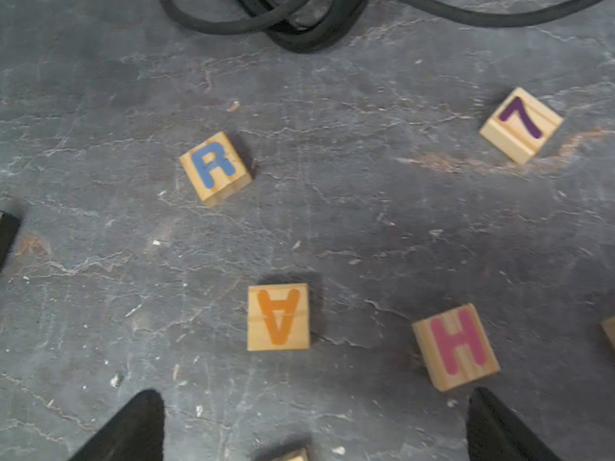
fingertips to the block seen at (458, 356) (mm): 109
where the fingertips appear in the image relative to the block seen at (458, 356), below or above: below
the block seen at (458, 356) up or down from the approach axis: down
